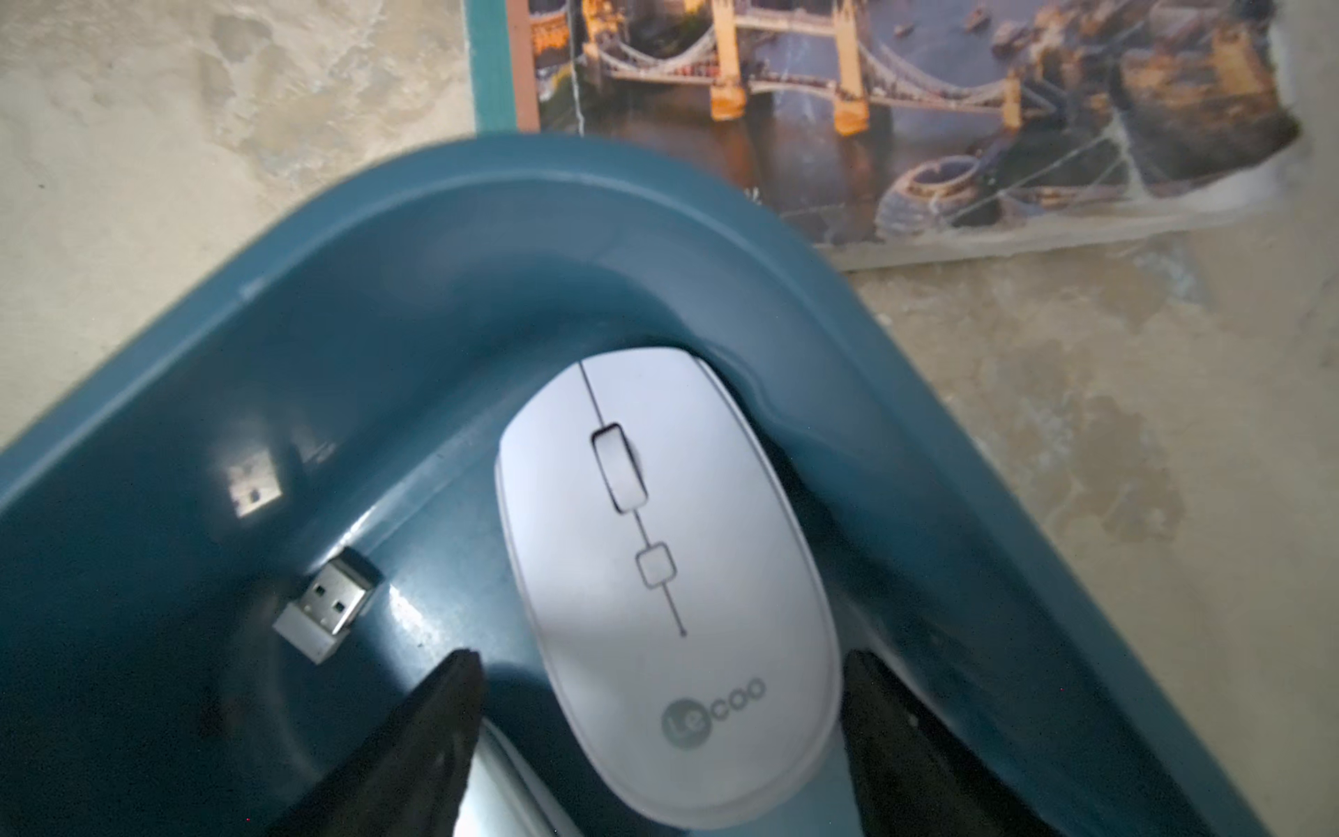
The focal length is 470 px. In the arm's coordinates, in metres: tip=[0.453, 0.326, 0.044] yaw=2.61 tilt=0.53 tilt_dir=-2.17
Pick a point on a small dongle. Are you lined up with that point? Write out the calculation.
Small dongle: pixel (331, 605)
Spot straight below the gripper: (664, 682)
Offset right in the image ≈ -0.082 m
Offset up in the image ≈ 0.007 m
Image right, in the arm's axes = (cos(yaw), sin(yaw)) = (cos(2.61), sin(2.61)) = (-0.862, 0.507)
Image up, in the arm's axes = (-sin(yaw), cos(yaw)) = (-0.507, -0.862)
Move = offset right × image right + offset up × image up = -0.082 × (-0.862, 0.507) + 0.007 × (-0.507, -0.862) = (0.067, -0.048) m
New position = tip + move = (0.453, 0.326) + (0.067, -0.048) = (0.520, 0.278) m
Distance to move = √(0.067² + (-0.048)²) = 0.082 m
Lined up (within 0.02 m)? 0.082 ≥ 0.02, so no
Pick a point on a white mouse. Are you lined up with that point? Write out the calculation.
White mouse: pixel (667, 580)
Spot straight below the gripper: (664, 682)
Offset right in the image ≈ -0.001 m
Offset up in the image ≈ 0.021 m
Image right, in the arm's axes = (cos(yaw), sin(yaw)) = (cos(2.61), sin(2.61)) = (-0.862, 0.507)
Image up, in the arm's axes = (-sin(yaw), cos(yaw)) = (-0.507, -0.862)
Move = offset right × image right + offset up × image up = -0.001 × (-0.862, 0.507) + 0.021 × (-0.507, -0.862) = (-0.010, -0.019) m
New position = tip + move = (0.453, 0.326) + (-0.010, -0.019) = (0.443, 0.307) m
Distance to move = √((-0.010)² + (-0.019)²) = 0.021 m
Lined up (within 0.02 m)? 0.021 ≥ 0.02, so no
